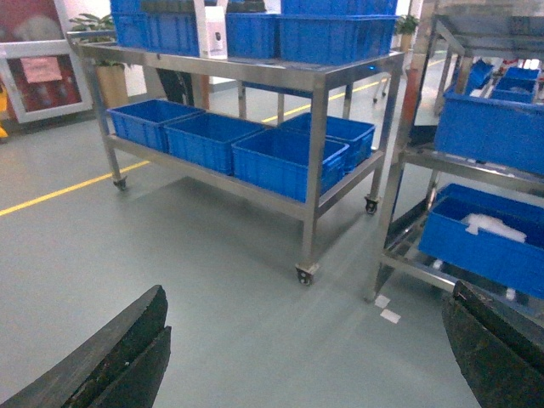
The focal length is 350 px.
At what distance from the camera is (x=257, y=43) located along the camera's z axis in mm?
1469

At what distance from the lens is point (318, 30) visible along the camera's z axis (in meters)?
1.313

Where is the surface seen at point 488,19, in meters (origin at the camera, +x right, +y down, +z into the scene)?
(0.554, -0.514, 0.913)

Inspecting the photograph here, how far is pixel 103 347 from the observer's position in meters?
0.074

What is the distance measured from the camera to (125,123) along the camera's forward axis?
1.935 m

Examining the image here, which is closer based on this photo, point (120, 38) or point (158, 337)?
point (158, 337)

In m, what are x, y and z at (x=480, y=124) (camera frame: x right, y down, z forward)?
(0.584, -0.258, 1.000)

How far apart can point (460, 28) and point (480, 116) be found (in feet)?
0.929

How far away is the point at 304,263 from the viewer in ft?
4.847

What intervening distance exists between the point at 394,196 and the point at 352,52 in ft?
1.879

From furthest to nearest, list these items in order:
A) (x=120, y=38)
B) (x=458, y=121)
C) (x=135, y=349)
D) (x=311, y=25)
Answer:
(x=120, y=38) → (x=311, y=25) → (x=458, y=121) → (x=135, y=349)

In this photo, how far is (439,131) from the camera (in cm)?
106.6

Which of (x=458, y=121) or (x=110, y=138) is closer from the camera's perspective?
(x=458, y=121)

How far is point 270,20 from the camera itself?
1.397 meters

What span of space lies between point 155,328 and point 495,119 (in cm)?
113.4

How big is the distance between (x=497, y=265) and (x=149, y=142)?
171.3 cm

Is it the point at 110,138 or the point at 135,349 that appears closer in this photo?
the point at 135,349

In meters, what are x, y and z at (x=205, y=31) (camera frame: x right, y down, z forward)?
(-0.303, -0.737, 1.389)

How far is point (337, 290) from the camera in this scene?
4.989ft

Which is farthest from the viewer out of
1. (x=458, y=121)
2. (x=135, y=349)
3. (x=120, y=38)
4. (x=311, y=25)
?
(x=120, y=38)

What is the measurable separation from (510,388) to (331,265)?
5.296 ft

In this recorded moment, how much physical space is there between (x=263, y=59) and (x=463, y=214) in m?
1.076

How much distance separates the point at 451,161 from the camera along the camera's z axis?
1.031 meters
